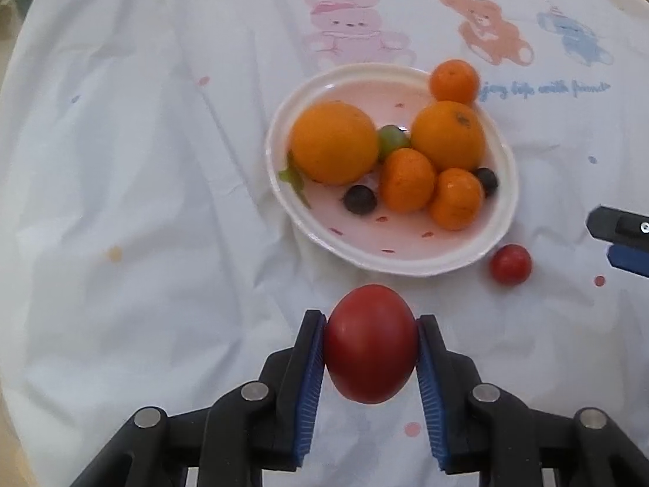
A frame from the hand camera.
Which side of the red cherry tomato @ 511,265, right or left in the camera view, faces away from the small orange @ 407,178? Answer: right
If I drag the red cherry tomato @ 511,265 straight toward the small orange @ 407,178, which way does it move in the image, left or right? Answer: left
